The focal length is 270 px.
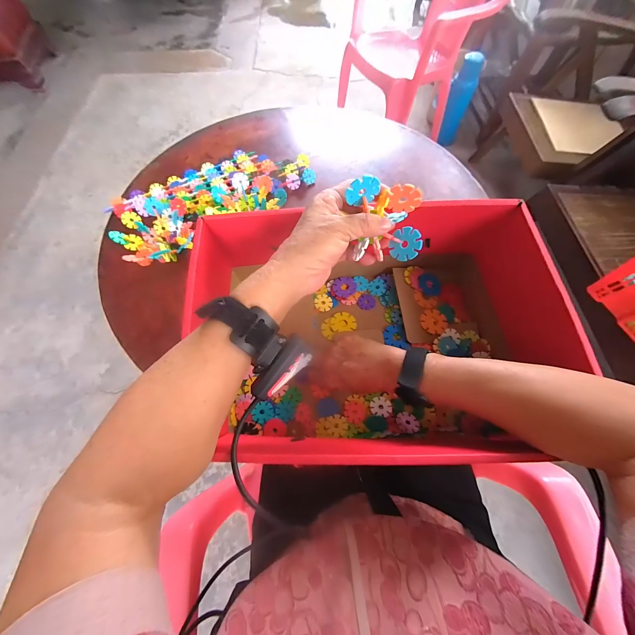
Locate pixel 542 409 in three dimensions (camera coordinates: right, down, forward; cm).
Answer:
(19.2, 7.9, 22.8)

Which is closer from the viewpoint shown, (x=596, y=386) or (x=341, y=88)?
(x=596, y=386)

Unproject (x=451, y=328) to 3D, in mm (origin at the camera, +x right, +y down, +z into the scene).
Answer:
(218, 17, 434)

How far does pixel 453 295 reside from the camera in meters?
0.46

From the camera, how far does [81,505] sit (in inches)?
6.23

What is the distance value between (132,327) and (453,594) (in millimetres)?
539

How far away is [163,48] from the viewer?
1713mm

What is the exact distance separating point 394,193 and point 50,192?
5.691 ft

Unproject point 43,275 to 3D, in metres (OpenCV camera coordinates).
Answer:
(-1.184, -0.184, 1.158)

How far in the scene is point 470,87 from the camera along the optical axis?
3.974 feet

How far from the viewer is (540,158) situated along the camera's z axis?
0.91 metres

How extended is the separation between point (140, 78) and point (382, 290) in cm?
207.9

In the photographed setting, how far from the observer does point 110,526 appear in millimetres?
160

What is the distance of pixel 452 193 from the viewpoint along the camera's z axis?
58.0 cm

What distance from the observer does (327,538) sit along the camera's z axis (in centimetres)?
24.8

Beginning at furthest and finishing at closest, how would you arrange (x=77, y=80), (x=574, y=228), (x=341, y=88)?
(x=77, y=80)
(x=341, y=88)
(x=574, y=228)

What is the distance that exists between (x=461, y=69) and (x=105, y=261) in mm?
1557

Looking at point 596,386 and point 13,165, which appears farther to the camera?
point 13,165

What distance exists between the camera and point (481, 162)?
129.8 centimetres

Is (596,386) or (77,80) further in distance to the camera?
(77,80)

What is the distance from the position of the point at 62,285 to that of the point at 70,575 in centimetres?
147.3

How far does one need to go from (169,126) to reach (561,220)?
1822 mm

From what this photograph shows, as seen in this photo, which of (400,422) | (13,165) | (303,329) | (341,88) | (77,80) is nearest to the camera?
(400,422)
